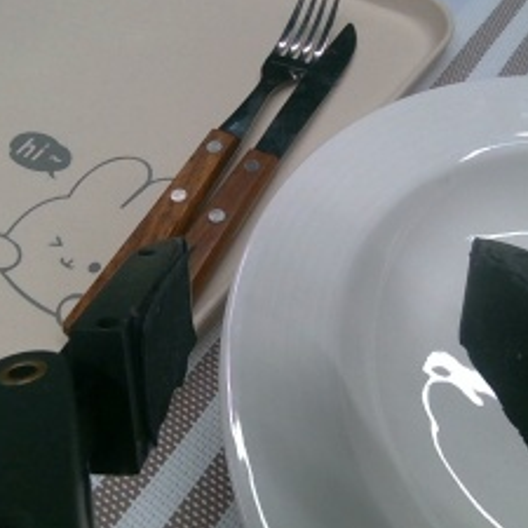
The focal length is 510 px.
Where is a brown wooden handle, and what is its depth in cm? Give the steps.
Location: (217, 224)
Opposite edges: (205, 207), (239, 228)
Apparent size = sqrt((239 - 205)^2 + (228 - 207)^2) = 40 px
True size: about 1.4 cm
Distance = focal length * true size / apparent size = 510 * 1.4 / 40 = 17.9 cm
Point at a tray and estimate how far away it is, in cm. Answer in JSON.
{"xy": [10, 104], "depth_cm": 22.9}
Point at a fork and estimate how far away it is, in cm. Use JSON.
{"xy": [301, 45], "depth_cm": 24.5}
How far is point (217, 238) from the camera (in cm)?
17.3
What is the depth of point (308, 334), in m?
0.134
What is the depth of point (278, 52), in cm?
24.2
